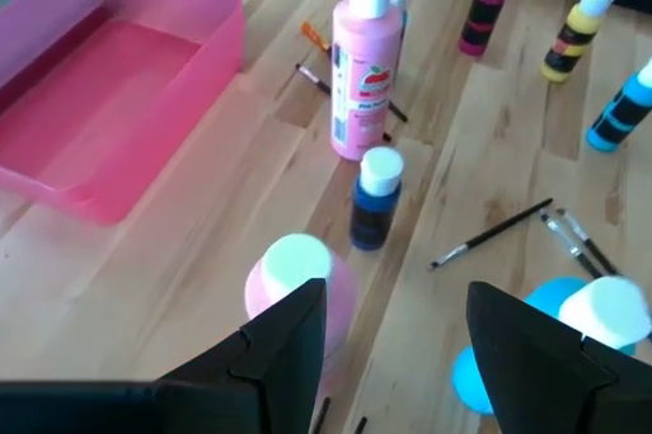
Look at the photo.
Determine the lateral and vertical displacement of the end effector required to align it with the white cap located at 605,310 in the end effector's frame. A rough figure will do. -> right 9cm, then down 3cm
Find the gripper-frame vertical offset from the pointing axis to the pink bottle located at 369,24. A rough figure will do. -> up 9cm
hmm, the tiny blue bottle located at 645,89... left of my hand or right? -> right
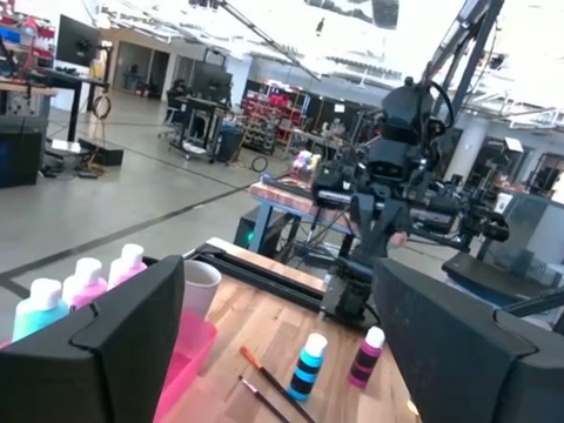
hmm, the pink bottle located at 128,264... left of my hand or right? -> left
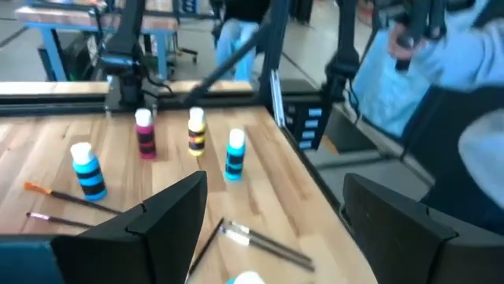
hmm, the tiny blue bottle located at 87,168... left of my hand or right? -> left
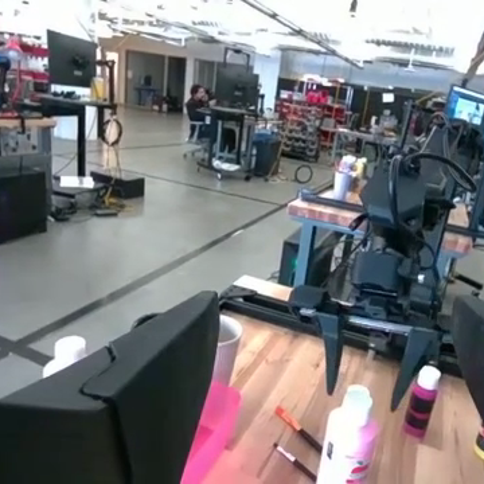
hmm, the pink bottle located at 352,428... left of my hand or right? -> right
